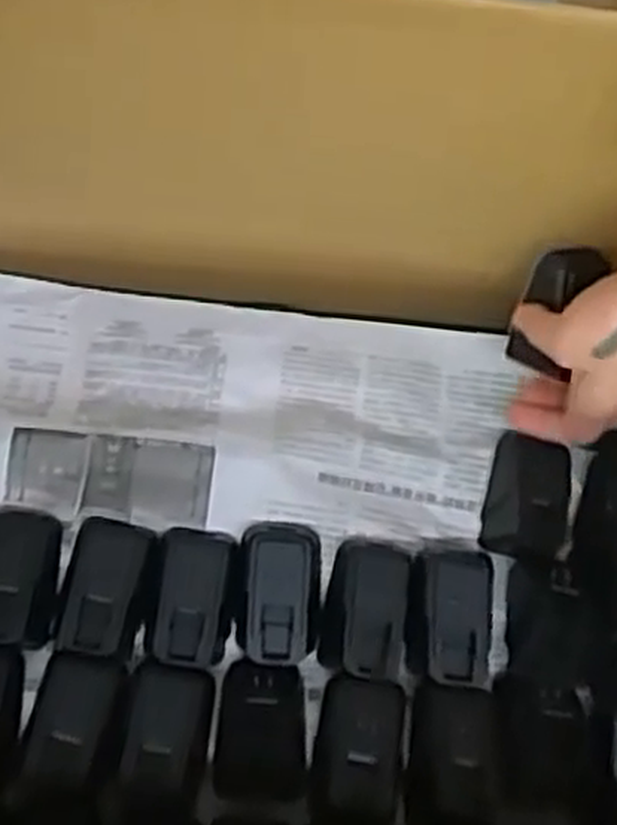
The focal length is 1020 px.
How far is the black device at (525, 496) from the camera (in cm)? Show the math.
Opposite edges: (525, 435), (525, 560)
Real size ~ 6.8 cm
Size in the image = 560 - 435 = 125 px
Depth = focal length * real size / size in the image = 1020 * 6.8 / 125 = 55.5 cm
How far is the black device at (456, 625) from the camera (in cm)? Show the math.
Opposite edges: (456, 547), (456, 685)
Real size ~ 7.1 cm
Size in the image = 685 - 547 = 138 px
Depth = focal length * real size / size in the image = 1020 * 7.1 / 138 = 52.5 cm
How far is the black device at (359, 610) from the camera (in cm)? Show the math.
Opposite edges: (375, 540), (359, 678)
Real size ~ 7.1 cm
Size in the image = sqrt((375 - 359)**2 + (678 - 540)**2) = 139 px
Depth = focal length * real size / size in the image = 1020 * 7.1 / 139 = 52.1 cm
